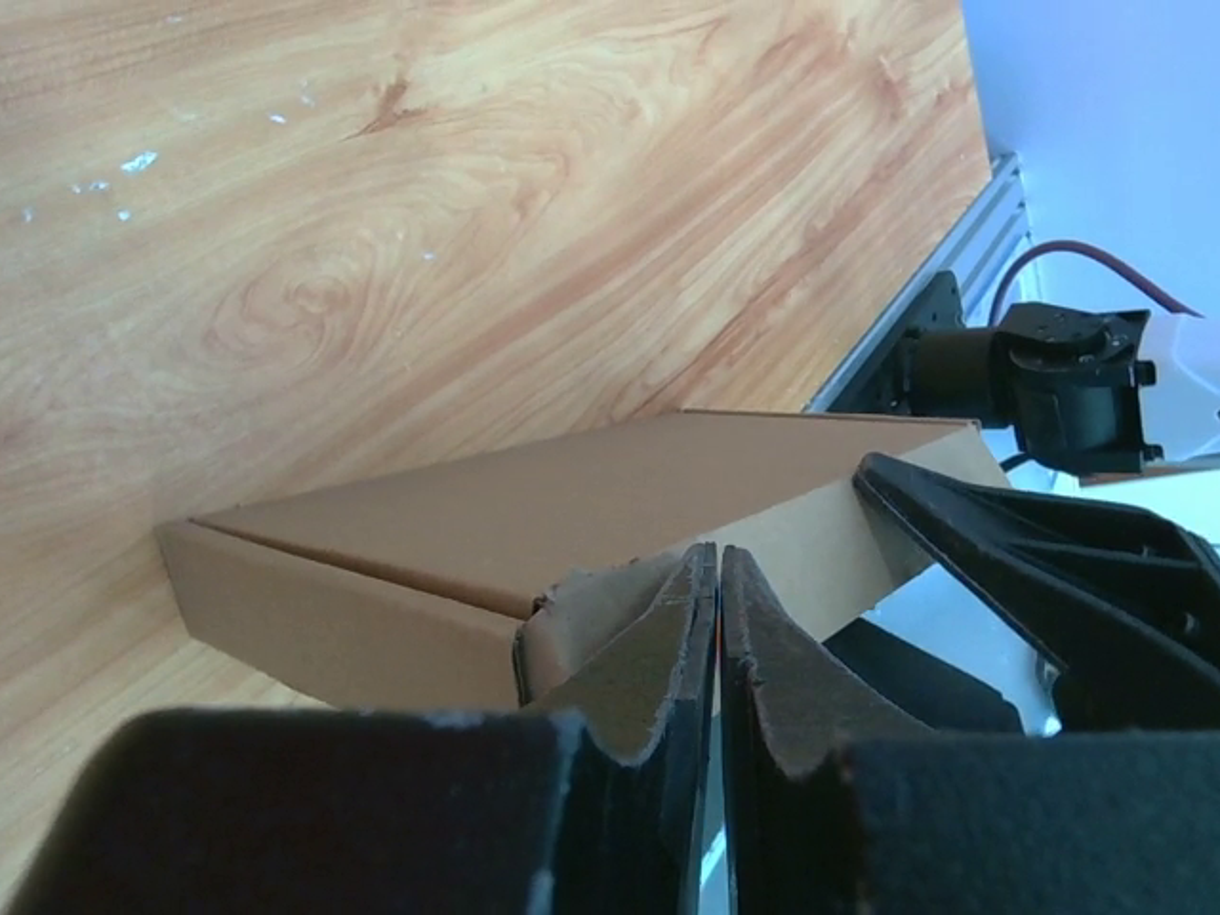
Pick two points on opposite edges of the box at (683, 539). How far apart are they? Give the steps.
Physical size: about 22.6 cm
Endpoints: (208, 643), (1002, 471)
Size in pixels = sqrt((1002 - 208)^2 + (643 - 471)^2) = 812 px
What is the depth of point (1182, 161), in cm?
64.7
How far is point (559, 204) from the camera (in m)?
0.301
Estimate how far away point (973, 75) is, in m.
0.680
